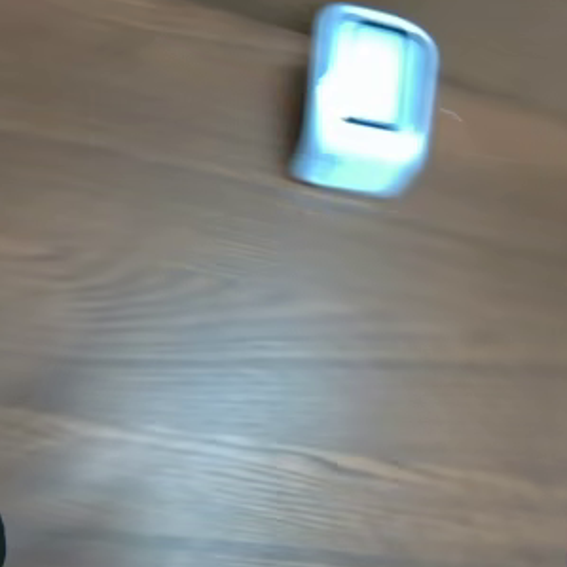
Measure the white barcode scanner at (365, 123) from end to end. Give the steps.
Actual size ≈ 13.9 cm
Opposite edges: (354, 190), (383, 14)
Size in the image = √((383 − 354)² + (190 − 14)²) = 178 px
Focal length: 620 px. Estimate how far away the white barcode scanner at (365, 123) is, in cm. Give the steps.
Depth = focal length × actual size / size in the image = 620 × 13.9 / 178 = 48.4 cm
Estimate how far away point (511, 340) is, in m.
0.552
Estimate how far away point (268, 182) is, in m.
0.521
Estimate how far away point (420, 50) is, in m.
0.494
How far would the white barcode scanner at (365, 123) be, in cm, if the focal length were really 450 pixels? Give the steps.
Depth = focal length × actual size / size in the image = 450 × 13.9 / 178 = 35.1 cm
